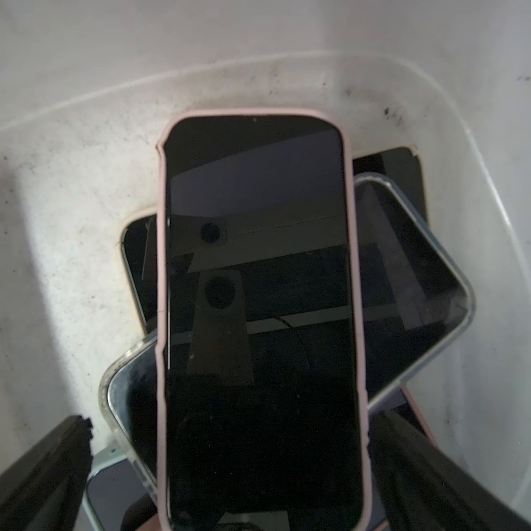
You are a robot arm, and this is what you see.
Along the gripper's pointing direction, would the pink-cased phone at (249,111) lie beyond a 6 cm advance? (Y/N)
Y.
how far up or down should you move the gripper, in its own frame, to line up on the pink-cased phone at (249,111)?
Up 8.5 cm.
